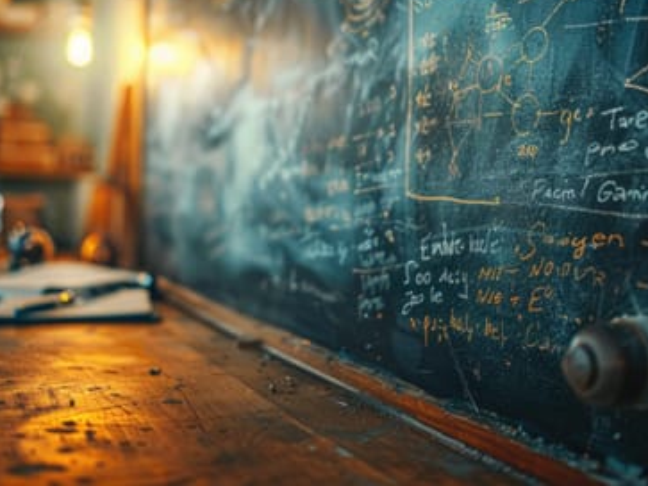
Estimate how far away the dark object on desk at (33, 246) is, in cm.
382.8
